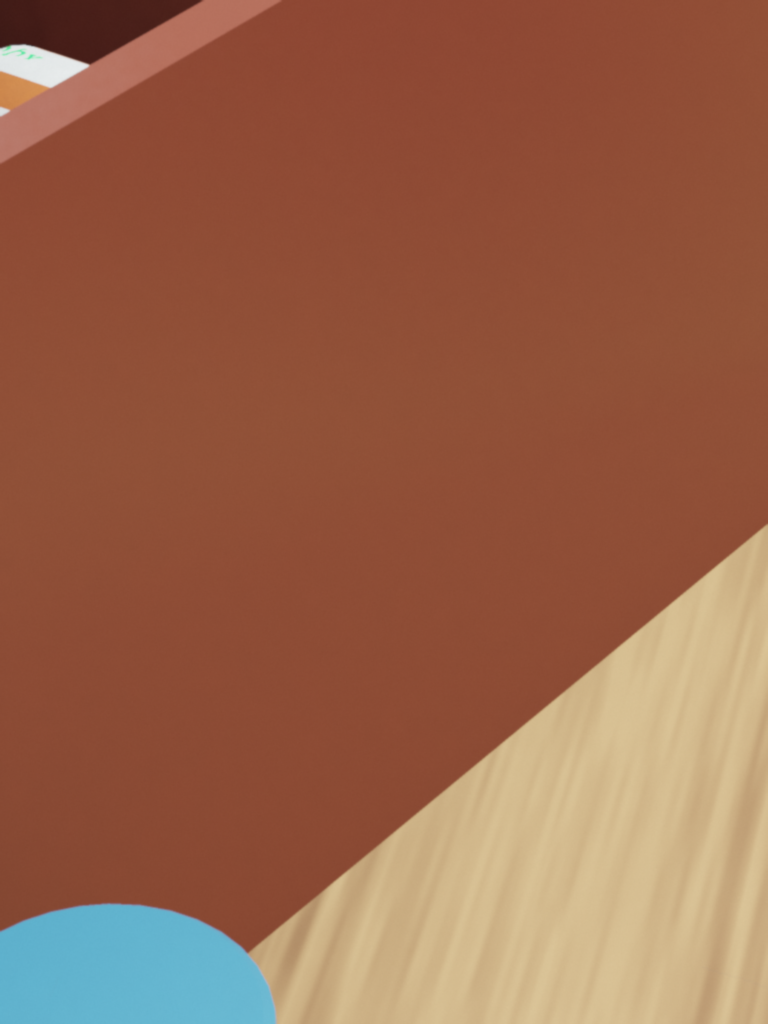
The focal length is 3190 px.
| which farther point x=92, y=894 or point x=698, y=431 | Point x=698, y=431. |
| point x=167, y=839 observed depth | 66.6 cm. |
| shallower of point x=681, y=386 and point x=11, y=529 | Point x=11, y=529. |
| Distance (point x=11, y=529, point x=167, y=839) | 10.2 cm. |
